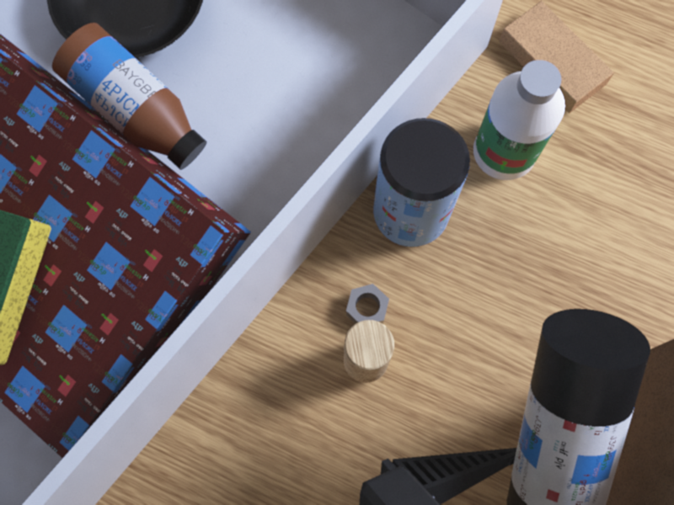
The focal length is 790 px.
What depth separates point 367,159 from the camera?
0.634m

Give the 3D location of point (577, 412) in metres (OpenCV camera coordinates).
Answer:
(0.135, 0.090, 0.441)

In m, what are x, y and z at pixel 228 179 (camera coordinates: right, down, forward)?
(-0.096, -0.064, 0.697)

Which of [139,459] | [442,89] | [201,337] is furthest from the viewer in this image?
[442,89]

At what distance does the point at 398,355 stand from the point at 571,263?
0.170 m

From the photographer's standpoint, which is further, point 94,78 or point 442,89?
point 442,89

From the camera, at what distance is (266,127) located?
0.711m

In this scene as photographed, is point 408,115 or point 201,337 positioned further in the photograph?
point 408,115

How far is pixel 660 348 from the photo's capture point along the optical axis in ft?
1.754

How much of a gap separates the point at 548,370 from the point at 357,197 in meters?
0.292

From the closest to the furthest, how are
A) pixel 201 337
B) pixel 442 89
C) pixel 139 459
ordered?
pixel 201 337, pixel 139 459, pixel 442 89

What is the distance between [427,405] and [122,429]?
0.243 metres

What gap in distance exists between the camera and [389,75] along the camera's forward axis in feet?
2.382

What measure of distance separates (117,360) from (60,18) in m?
0.340

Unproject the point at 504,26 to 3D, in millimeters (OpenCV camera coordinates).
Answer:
(158, -213, 744)

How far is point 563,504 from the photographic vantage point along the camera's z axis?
474 millimetres

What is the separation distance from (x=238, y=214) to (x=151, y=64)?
0.170 m

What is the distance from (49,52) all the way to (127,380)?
13.33 inches

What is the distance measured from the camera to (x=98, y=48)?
1.898 ft

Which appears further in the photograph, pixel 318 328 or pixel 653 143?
pixel 653 143

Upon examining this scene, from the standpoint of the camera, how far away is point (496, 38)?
2.428 ft

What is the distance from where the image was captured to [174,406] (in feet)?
2.075

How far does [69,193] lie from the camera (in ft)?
1.891
